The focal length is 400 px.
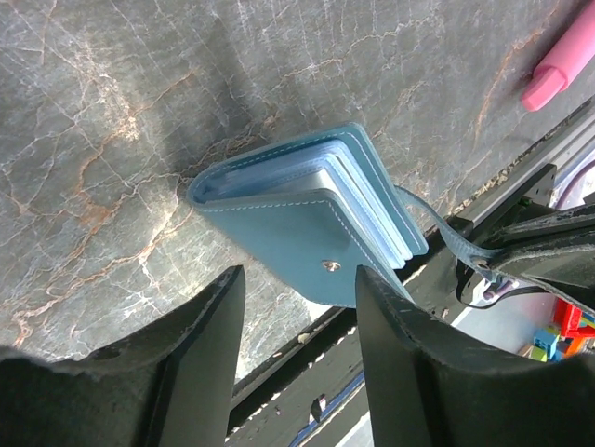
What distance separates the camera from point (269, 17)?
0.571ft

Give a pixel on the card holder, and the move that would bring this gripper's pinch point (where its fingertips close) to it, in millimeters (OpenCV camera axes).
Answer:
(304,219), offset (2, -21, -2)

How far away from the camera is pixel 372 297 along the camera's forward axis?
11.3cm

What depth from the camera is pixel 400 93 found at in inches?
9.81

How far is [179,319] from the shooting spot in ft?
0.308

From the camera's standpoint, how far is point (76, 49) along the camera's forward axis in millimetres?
133

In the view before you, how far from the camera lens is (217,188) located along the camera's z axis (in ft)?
0.550

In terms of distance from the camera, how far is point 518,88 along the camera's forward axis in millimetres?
353

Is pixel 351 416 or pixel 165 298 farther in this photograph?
pixel 351 416

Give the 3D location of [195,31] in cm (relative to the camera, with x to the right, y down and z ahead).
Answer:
(-3.9, -7.4, 15.6)

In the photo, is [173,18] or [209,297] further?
[173,18]

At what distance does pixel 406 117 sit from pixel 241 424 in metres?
0.224

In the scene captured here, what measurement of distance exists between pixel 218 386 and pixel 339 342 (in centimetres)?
21.1

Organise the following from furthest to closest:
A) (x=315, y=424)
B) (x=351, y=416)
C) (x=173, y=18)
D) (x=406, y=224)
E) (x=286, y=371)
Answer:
(x=351, y=416), (x=315, y=424), (x=286, y=371), (x=406, y=224), (x=173, y=18)

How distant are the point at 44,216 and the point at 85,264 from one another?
2.5cm

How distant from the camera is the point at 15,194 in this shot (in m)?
0.136

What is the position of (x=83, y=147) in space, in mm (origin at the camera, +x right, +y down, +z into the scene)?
(-76, -27, 144)

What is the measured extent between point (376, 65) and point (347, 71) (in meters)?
0.024
